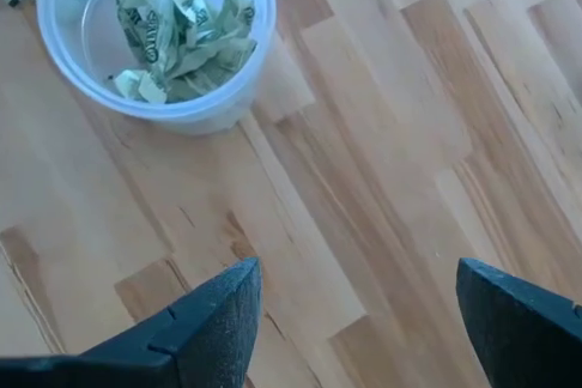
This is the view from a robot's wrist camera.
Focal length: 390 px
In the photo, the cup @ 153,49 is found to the left of the gripper.
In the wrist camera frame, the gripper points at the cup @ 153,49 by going up.
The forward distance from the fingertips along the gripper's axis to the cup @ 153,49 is 11.8 cm.
